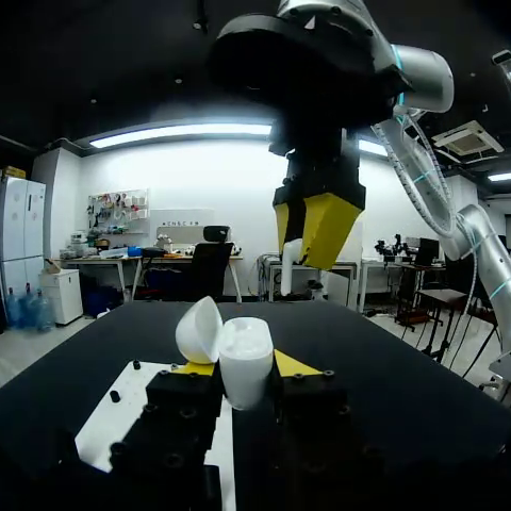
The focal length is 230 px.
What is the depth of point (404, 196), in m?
3.162
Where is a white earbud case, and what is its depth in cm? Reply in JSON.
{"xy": [247, 359], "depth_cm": 9.1}
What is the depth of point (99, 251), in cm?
262.5
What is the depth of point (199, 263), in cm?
198.3
